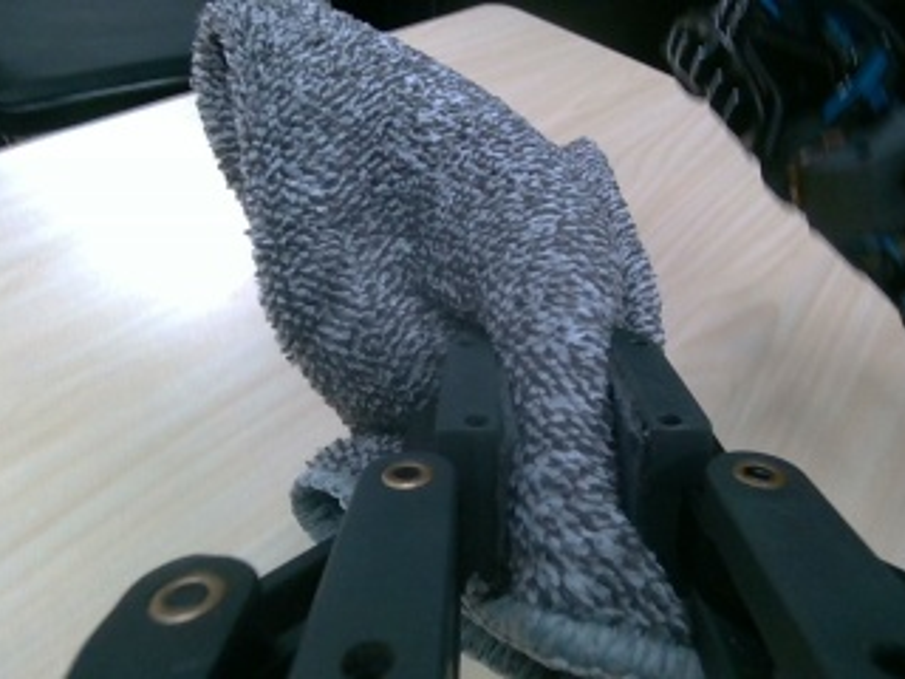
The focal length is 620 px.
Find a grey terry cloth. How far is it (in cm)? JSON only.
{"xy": [436, 222], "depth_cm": 10.8}
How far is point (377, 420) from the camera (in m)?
0.111
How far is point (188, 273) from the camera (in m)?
0.287
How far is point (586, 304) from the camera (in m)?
0.096
